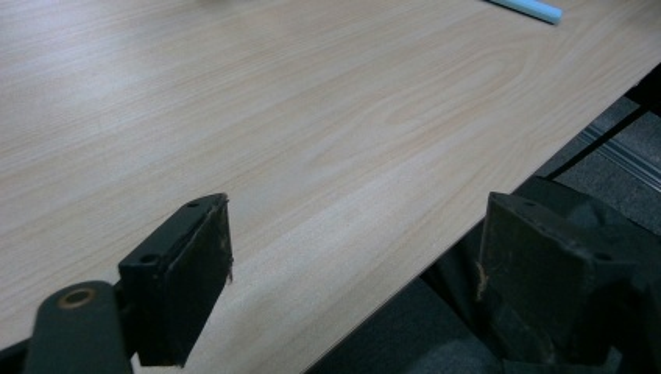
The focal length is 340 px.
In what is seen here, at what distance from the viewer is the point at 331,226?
137 mm

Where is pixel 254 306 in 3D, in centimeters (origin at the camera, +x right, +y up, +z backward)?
(-2.6, -4.2, -11.7)

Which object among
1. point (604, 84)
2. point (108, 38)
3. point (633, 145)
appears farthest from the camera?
point (633, 145)

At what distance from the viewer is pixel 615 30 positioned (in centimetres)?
26.4

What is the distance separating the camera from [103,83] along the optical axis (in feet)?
0.557

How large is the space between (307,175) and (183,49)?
0.368 ft

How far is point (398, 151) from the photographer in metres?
0.164

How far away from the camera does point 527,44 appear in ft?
0.775

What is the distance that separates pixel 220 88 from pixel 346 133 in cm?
7.1

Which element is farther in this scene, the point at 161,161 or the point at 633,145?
the point at 633,145

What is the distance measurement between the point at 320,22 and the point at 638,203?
45.11 inches

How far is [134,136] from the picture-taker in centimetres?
15.3

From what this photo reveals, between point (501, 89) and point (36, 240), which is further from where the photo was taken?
point (501, 89)

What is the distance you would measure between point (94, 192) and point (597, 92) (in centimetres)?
28.3

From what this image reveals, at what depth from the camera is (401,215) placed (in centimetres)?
14.4

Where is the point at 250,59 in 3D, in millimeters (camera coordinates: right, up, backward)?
(-45, 72, -192)

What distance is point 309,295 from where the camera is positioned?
0.121 metres
